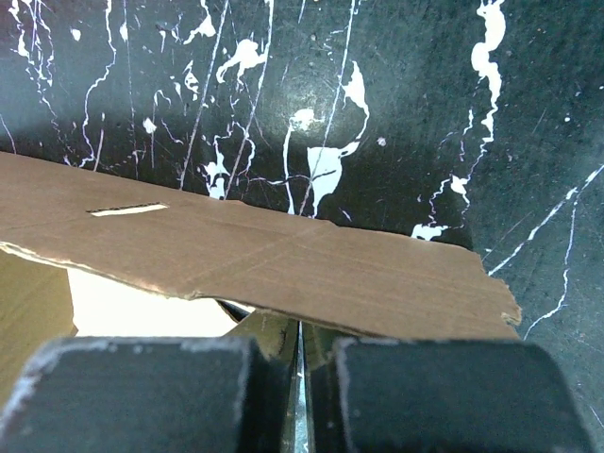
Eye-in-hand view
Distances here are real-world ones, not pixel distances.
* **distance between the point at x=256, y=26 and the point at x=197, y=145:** 51 mm
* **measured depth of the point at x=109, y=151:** 171 mm
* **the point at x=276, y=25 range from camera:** 122 mm
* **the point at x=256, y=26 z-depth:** 125 mm
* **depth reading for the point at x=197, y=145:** 151 mm
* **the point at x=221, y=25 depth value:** 129 mm
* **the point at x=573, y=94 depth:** 99 mm
